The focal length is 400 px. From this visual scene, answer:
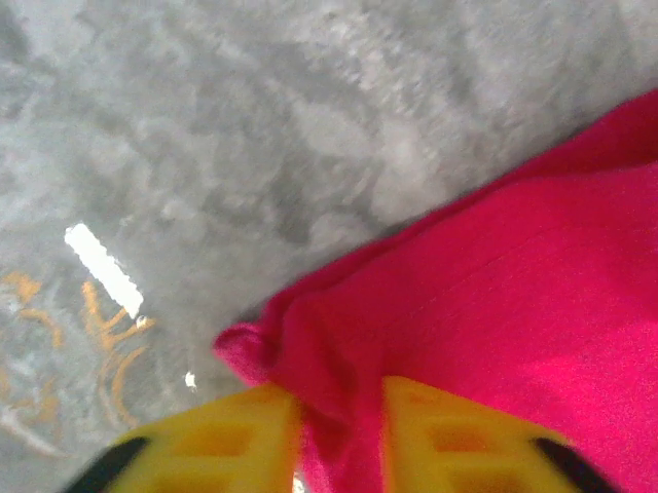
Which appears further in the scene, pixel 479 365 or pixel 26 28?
pixel 479 365

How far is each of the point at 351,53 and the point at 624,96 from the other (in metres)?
0.06

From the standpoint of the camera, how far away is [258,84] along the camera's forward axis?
72 mm

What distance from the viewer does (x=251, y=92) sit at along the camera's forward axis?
7.2 cm

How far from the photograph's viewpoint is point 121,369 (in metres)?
0.09

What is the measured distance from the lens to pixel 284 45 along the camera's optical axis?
7.1cm

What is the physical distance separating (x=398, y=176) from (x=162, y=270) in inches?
1.99

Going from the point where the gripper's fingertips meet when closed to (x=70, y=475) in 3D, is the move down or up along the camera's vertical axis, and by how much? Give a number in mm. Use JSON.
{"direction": "down", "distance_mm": 18}

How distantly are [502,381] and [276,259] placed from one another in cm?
6.0

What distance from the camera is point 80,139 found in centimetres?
7.1

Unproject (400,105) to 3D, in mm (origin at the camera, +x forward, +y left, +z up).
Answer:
(76, -13, 27)

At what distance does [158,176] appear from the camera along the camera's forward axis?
75mm

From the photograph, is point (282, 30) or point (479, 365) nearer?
point (282, 30)

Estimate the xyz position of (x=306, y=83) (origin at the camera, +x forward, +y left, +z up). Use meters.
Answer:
(0.073, 0.005, 0.030)

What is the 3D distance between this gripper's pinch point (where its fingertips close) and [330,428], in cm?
1.0

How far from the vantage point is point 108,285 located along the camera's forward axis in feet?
0.26

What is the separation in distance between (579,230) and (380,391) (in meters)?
0.05

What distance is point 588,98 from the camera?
0.08 m

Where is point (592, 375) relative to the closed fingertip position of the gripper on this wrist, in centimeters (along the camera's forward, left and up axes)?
(0.5, -6.2, 0.4)

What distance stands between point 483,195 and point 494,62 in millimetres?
26

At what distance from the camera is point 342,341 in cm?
8.2

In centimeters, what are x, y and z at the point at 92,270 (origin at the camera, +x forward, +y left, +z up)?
(7.8, 4.7, -0.5)

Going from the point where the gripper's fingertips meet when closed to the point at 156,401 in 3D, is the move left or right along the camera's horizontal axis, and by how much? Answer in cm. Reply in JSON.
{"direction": "left", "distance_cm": 4.1}

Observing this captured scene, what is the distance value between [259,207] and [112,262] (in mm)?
31
